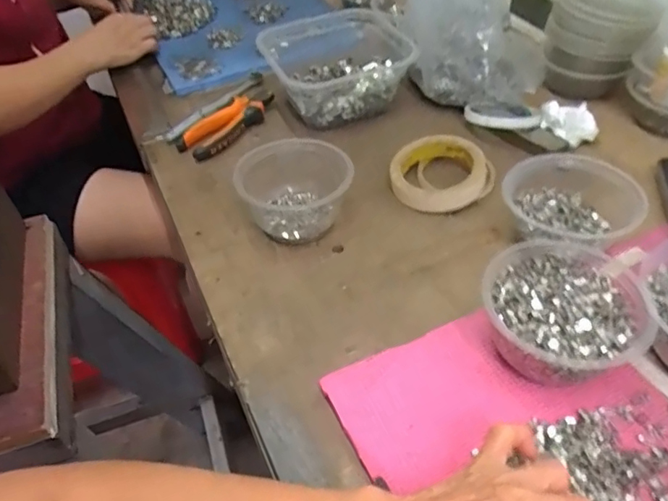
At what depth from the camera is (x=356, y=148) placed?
0.712 meters

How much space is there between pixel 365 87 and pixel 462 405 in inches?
15.92

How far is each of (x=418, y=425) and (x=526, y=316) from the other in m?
0.112

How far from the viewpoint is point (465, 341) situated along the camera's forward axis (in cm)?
45.7

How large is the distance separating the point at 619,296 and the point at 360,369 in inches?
7.94

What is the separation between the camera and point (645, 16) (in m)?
0.647

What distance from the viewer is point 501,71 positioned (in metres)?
0.680

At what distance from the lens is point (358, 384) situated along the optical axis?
419mm

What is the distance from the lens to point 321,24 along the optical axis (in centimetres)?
76.6

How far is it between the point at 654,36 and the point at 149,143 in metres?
0.611

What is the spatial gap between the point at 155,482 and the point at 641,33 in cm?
68.4

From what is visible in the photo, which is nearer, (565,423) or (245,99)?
(565,423)

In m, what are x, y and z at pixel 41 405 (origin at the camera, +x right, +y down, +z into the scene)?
(-0.261, 0.138, 0.484)

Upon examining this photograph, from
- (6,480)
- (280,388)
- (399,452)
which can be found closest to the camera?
(6,480)

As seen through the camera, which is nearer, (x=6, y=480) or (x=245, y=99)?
(x=6, y=480)

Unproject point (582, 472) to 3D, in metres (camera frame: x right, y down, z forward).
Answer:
(0.164, 0.146, 0.372)

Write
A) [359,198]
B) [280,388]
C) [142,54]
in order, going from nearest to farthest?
[280,388] → [359,198] → [142,54]

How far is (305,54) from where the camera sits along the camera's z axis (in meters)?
0.786

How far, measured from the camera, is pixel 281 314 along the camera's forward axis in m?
0.500

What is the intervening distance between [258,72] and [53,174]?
0.442m

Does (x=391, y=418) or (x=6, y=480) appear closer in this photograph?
(x=6, y=480)

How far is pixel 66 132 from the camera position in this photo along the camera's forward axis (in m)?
0.870

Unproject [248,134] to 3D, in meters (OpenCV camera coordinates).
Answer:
(-0.107, -0.146, 0.690)
